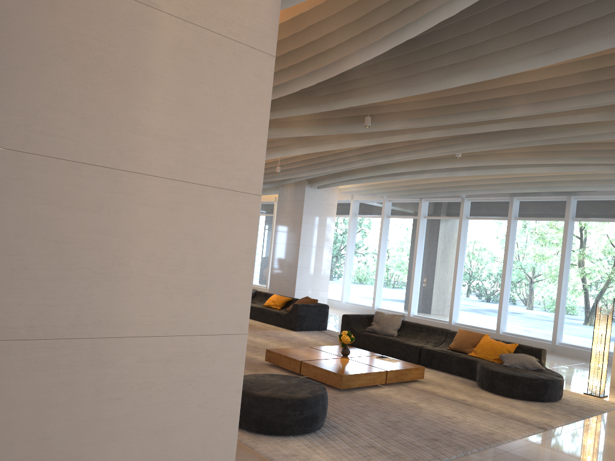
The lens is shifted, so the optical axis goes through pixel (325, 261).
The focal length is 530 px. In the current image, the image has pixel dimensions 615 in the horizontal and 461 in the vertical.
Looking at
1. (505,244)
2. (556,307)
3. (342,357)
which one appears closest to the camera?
(342,357)

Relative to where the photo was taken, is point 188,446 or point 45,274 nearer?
point 45,274

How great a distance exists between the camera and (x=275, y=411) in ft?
15.2

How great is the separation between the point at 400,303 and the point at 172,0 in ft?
45.5

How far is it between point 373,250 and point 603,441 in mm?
11154

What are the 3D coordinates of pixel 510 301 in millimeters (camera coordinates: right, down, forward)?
(4466, 965, 12910)

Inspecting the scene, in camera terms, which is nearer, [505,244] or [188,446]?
[188,446]

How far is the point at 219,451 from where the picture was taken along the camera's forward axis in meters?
2.34

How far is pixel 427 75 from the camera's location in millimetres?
5634

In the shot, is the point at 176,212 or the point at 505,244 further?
the point at 505,244

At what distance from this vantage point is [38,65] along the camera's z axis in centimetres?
177

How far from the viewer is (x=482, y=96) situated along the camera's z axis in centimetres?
631

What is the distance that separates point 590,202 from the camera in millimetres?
11662

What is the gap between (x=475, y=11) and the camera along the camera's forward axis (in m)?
4.73

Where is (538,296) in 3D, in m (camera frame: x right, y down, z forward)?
(4.94, 0.81, 12.39)

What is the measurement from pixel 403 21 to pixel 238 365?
10.9 ft

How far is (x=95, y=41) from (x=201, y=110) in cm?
45

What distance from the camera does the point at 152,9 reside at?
2.00 m

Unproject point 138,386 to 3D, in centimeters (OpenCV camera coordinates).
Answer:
(-73, 49, 208)

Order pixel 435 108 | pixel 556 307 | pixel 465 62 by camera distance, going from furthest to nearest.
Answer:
pixel 556 307
pixel 435 108
pixel 465 62

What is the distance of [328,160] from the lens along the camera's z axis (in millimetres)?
11529

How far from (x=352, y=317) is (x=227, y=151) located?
7.90m

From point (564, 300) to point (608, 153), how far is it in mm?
4655
